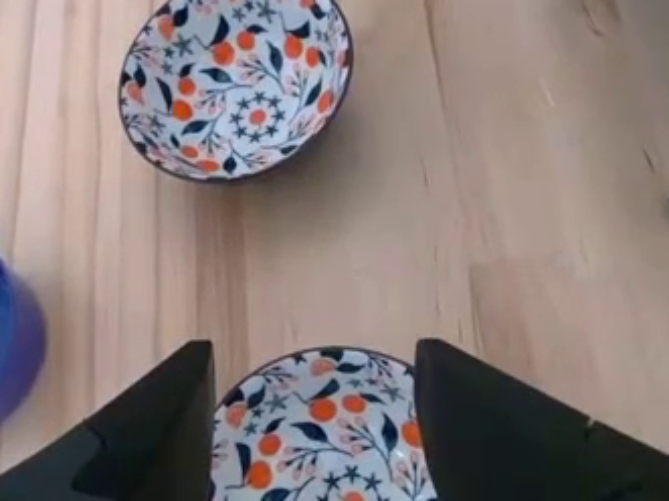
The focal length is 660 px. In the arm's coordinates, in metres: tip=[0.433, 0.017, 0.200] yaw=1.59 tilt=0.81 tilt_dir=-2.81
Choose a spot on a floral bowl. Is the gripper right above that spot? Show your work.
Floral bowl: pixel (330, 467)
Where the gripper would land: (426, 482)
Offset right in the picture ≈ -0.041 m
Offset up in the picture ≈ 0.007 m
Picture right, in the arm's axes = (cos(yaw), sin(yaw)) = (cos(1.59), sin(1.59)) = (-0.019, 1.000)
Picture up, in the arm's axes = (-sin(yaw), cos(yaw)) = (-1.000, -0.019)
Move = offset right × picture right + offset up × picture up = -0.041 × (-0.019, 1.000) + 0.007 × (-1.000, -0.019) = (-0.006, -0.041) m
Goal = tip + move = (0.433, 0.017) + (-0.006, -0.041) = (0.427, -0.024) m
Length of the move = √((-0.006)² + (-0.041)²) = 0.041 m
Lined up (within 0.02 m)? 0.041 ≥ 0.02, so no
